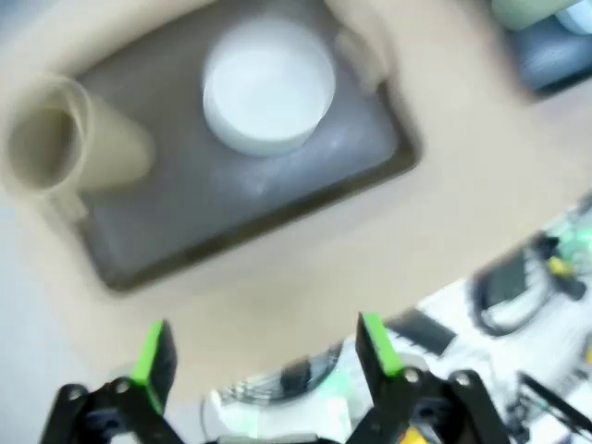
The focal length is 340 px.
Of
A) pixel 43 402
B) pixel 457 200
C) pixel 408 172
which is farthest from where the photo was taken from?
pixel 43 402

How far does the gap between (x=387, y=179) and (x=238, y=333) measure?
240 mm

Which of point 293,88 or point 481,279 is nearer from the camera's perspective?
point 293,88

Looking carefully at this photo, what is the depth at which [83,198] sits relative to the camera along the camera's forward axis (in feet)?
1.121

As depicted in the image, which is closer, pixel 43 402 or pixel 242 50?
pixel 242 50

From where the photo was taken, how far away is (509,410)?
0.537 metres

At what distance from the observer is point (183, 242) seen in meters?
0.354

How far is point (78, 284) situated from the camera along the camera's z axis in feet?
1.175

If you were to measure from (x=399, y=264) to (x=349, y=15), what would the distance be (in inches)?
11.91

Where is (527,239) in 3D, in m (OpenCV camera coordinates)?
(0.329, 0.013, 0.382)

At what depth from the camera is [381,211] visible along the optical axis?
36.6cm

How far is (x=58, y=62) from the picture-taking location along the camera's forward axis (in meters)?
0.322

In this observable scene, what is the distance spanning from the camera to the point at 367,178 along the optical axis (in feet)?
1.142

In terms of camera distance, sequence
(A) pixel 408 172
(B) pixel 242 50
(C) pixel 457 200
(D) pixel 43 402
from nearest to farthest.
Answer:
(B) pixel 242 50
(A) pixel 408 172
(C) pixel 457 200
(D) pixel 43 402

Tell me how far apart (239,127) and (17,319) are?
0.449 metres

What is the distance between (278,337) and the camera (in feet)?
1.243

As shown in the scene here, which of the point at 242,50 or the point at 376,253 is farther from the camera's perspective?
the point at 376,253

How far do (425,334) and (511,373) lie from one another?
0.285 meters

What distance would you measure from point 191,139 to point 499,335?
0.635 metres

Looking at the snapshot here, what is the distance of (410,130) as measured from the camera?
1.168 feet

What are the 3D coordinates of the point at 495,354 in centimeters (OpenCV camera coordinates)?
(42.0, 25.5, 56.1)

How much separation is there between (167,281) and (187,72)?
0.777 feet

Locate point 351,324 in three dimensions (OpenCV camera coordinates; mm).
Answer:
(73, 112, 381)
